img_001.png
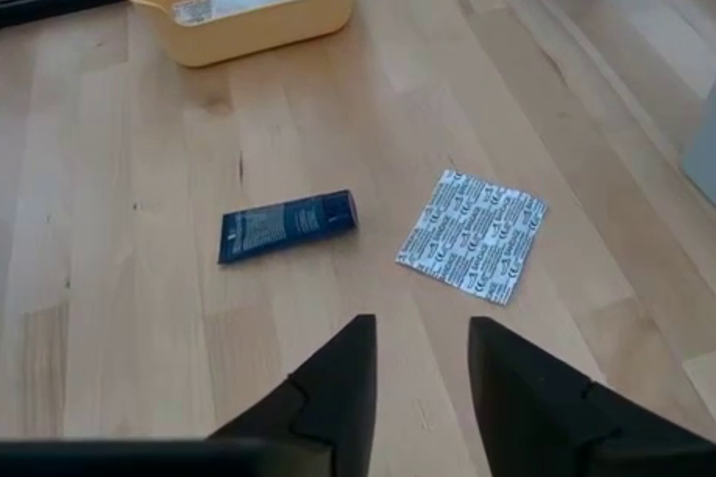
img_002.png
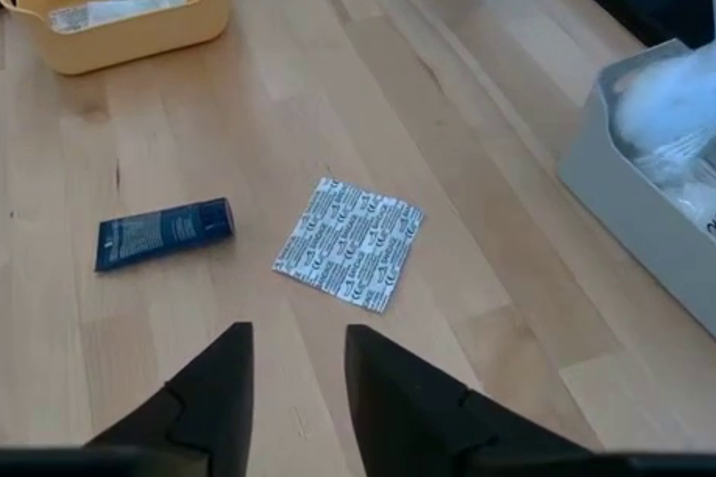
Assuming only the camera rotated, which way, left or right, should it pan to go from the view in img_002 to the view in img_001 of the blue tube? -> left
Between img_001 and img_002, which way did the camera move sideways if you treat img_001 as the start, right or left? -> right
